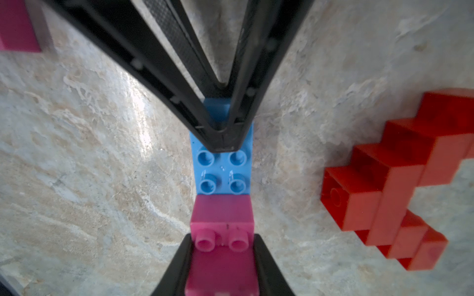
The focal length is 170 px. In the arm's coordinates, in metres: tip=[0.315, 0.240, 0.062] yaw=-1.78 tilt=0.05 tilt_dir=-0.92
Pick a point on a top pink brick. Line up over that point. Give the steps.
Top pink brick: pixel (222, 271)
Where the gripper would land: (226, 185)
Offset right in the image ≈ -0.003 m
Offset up in the image ≈ 0.006 m, after correcting for the viewing angle (in raw pixels, the point is below the landing spot)
Image right, in the arm's axes = (cos(yaw), sin(yaw)) = (cos(-1.78), sin(-1.78)) = (-0.208, -0.978)
Image up, in the arm's axes = (-sin(yaw), cos(yaw)) = (0.978, -0.208)
Move = offset right * image right + offset up * image up = -0.003 * (-0.208, -0.978) + 0.006 * (0.978, -0.208) = (0.006, 0.002) m
New position = tip + move = (0.315, 0.240) + (0.006, 0.002) = (0.321, 0.242) m
Distance to move = sqrt(0.006^2 + 0.002^2) = 0.006 m
Lined up already (within 0.02 m)? 0.006 < 0.02, so yes
